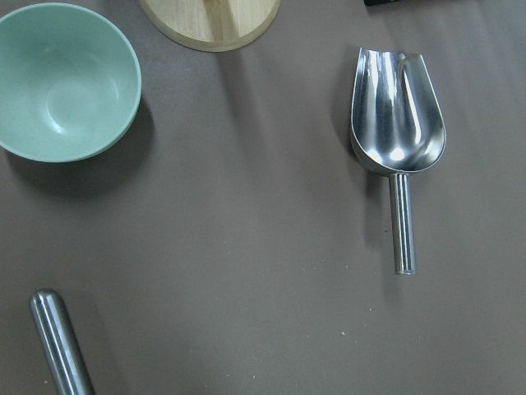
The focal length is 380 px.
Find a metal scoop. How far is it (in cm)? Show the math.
Location: (399, 132)
Endpoints: (394, 260), (401, 53)
Span in pixels = √((401 − 394)² + (260 − 53)²) = 207 px
Real span ≈ 21.6 cm
Depth = focal length × real span / span in pixels = 380 × 21.6 / 207 = 39.7 cm
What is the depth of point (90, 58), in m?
0.351
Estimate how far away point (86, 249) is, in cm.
35.3
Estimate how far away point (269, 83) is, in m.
0.395
